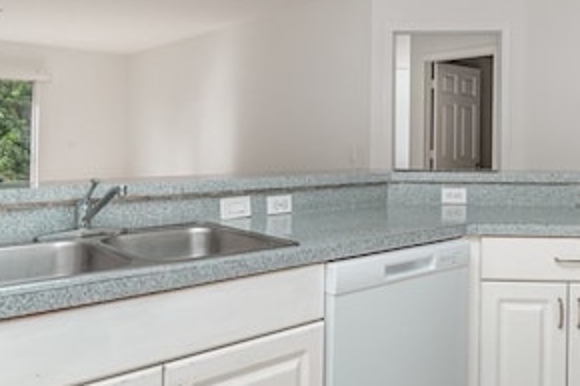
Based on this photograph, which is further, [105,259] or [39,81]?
[39,81]

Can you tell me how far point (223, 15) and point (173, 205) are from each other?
3576 millimetres

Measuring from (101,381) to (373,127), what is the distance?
3.12 m

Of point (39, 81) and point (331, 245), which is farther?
point (39, 81)

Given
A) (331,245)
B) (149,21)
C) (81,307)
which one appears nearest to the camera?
(81,307)

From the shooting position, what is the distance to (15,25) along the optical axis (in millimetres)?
5597

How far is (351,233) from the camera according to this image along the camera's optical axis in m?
1.63

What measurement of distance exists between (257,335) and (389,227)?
593 mm

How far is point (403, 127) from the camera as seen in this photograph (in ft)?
14.0

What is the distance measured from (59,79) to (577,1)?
5943 millimetres

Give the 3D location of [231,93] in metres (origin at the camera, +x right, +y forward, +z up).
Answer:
(-0.57, 5.57, 1.04)

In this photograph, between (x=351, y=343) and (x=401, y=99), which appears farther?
(x=401, y=99)

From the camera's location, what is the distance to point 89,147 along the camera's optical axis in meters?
7.37

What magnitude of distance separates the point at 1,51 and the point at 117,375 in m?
6.43

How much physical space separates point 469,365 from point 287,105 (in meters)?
3.37

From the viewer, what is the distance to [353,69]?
4.11 m

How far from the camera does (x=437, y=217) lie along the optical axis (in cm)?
199

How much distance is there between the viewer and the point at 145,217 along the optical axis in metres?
1.79

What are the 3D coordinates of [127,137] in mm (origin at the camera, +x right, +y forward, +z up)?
(-2153, 7583, 793)

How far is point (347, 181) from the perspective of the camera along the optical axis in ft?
7.40

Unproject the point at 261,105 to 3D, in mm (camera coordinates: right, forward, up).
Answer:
(-250, 5167, 852)

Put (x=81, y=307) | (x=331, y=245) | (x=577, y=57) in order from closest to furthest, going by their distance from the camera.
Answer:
(x=81, y=307) < (x=331, y=245) < (x=577, y=57)

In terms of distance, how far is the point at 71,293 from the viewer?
1102 millimetres
